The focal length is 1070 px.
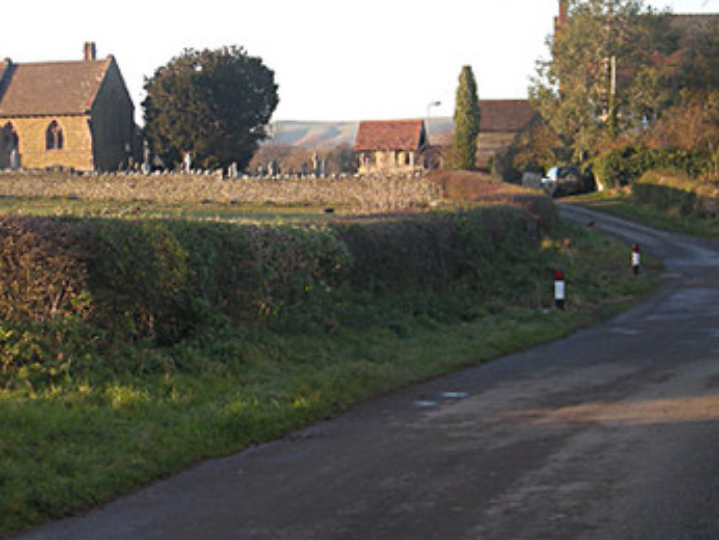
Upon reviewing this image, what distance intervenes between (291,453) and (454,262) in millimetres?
14975

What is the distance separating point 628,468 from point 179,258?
23.7 feet

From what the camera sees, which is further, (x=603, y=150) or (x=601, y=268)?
(x=603, y=150)

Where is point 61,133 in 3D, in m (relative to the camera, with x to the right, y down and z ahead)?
(-21.11, -9.65, 74.19)

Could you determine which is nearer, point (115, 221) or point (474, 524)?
point (474, 524)

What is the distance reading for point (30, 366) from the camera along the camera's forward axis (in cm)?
1277

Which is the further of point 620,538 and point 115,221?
point 115,221

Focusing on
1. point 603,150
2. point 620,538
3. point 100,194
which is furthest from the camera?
point 603,150

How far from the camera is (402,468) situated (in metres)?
10.3

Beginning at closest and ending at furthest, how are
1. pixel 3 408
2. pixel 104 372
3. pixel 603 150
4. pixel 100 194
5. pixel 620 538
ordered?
pixel 620 538
pixel 3 408
pixel 104 372
pixel 100 194
pixel 603 150

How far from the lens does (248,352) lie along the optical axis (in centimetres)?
1557

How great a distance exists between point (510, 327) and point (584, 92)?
2056 inches

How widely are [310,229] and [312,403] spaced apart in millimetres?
6728

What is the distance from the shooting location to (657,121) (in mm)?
68543

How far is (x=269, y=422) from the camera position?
1223 centimetres

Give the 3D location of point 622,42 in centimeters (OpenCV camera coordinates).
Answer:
(1672, -1460, 7040)

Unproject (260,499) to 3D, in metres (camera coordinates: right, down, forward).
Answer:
(-0.85, 1.96, 9.17)

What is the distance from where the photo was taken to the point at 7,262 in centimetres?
1312

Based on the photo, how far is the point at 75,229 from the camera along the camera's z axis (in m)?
13.5

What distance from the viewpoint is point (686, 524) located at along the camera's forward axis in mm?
8427

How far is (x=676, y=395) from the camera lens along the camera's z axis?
14.7 metres

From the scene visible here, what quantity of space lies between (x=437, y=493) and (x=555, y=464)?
1721 millimetres

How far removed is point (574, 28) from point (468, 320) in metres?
52.5
